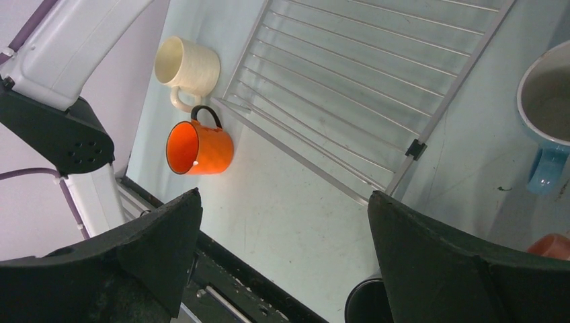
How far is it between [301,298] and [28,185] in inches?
26.31

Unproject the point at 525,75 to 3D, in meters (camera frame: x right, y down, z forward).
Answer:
(0.188, -0.068, 0.226)

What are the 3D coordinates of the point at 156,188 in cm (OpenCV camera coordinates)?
(-30.0, 6.1, 66.3)

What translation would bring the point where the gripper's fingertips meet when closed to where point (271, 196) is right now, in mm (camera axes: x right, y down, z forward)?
(-24, 40, 331)

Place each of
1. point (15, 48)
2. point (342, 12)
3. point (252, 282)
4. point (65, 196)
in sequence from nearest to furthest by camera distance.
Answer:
point (15, 48) < point (65, 196) < point (342, 12) < point (252, 282)

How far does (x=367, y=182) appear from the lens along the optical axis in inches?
15.44

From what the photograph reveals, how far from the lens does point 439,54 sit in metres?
0.354

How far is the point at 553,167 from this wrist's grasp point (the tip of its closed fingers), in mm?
221

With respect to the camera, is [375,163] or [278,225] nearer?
[375,163]

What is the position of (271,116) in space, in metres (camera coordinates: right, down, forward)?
(-0.026, -0.073, 0.469)

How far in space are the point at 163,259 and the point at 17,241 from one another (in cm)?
83.6

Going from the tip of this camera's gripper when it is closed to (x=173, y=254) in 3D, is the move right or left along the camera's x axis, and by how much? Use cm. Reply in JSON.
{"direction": "left", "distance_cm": 4.2}

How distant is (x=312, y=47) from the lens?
18.01 inches

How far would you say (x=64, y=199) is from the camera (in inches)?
28.34

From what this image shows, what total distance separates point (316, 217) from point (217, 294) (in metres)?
0.256

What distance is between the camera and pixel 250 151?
1.681 ft

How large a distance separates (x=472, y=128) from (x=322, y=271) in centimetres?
26.9

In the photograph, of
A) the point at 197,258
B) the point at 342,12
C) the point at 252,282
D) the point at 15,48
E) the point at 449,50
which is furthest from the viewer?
the point at 197,258

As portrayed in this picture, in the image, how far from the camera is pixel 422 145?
0.968 ft

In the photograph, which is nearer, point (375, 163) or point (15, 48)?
point (15, 48)

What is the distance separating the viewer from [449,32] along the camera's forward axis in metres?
0.350

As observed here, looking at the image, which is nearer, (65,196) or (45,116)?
(45,116)

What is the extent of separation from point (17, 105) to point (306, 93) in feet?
1.129

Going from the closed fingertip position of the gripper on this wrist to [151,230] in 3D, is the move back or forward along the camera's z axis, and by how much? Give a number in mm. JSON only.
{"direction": "back", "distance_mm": 56}

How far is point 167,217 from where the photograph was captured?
0.344 feet

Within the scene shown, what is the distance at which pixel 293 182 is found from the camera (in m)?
0.459

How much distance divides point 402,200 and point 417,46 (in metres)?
0.199
